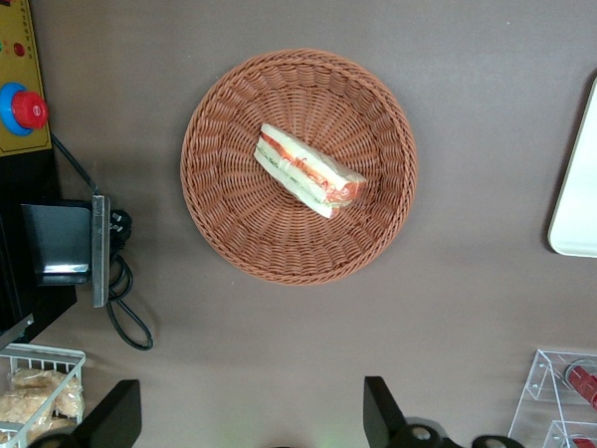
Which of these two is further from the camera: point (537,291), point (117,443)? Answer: point (537,291)
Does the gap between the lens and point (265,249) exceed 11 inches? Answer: Yes.
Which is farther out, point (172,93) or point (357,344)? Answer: point (357,344)
